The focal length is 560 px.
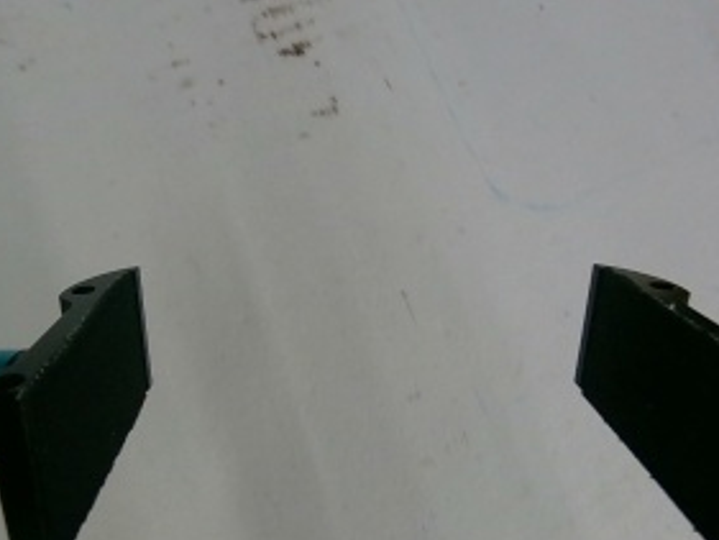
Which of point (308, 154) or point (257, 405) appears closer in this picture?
point (257, 405)

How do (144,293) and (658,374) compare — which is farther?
(144,293)

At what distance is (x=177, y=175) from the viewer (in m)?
0.23

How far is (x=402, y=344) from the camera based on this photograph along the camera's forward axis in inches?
9.90

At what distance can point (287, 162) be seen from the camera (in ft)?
0.82

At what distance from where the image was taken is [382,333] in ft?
0.82

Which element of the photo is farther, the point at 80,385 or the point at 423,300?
the point at 423,300

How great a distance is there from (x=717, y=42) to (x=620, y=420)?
0.34 meters

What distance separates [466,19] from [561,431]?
0.690 ft

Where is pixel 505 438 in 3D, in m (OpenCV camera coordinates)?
(0.065, 0.076, 0.257)

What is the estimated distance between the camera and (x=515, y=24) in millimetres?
303

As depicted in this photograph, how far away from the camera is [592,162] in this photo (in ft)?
0.99

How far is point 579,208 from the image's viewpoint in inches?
11.53

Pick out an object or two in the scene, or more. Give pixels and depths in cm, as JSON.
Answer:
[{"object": "brown smudges", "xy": [282, 8], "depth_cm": 26.4}]

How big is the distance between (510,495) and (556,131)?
0.18 metres

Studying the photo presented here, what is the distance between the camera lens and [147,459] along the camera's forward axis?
0.692 ft

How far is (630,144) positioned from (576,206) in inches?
2.05

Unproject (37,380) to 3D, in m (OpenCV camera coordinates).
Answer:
(-0.038, 0.013, 0.062)
